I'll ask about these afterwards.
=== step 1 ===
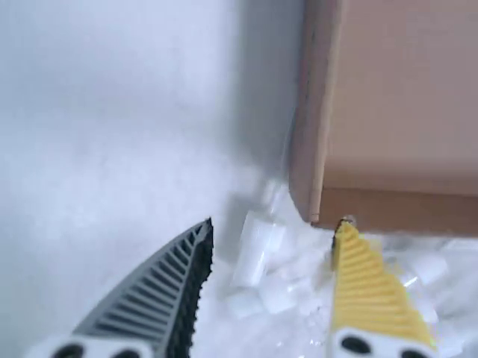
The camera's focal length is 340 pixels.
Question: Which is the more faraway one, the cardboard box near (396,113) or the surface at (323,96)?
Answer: The cardboard box near (396,113)

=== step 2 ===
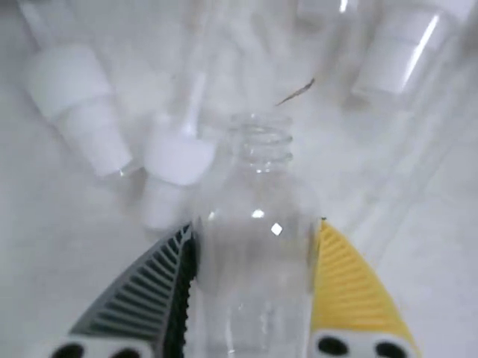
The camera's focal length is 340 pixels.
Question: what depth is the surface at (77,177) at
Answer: 131 mm

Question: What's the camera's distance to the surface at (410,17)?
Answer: 109 mm

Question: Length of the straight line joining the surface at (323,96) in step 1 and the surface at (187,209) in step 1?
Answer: 99 mm

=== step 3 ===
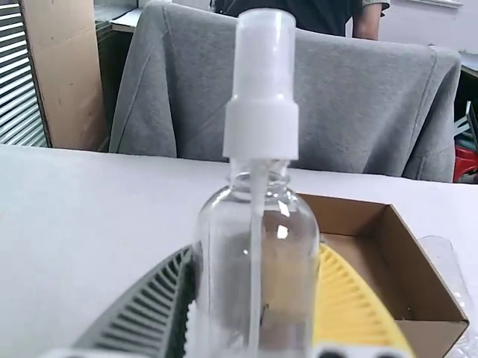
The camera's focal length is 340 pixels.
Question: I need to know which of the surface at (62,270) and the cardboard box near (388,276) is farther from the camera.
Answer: The cardboard box near (388,276)

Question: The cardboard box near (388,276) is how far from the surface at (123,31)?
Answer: 1440 mm

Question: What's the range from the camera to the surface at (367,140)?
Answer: 541 mm

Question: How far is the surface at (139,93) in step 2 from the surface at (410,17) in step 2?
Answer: 95 mm

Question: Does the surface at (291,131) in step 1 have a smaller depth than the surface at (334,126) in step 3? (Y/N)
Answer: Y

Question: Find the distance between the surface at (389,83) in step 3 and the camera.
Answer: 488 mm

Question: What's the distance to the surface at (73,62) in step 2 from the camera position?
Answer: 109 mm

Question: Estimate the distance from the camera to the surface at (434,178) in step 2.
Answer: 129 mm

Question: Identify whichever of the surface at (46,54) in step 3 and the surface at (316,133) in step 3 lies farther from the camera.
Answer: The surface at (46,54) in step 3

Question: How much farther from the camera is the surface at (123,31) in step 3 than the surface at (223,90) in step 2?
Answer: 1293 mm

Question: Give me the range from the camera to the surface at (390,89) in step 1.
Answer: 180 mm

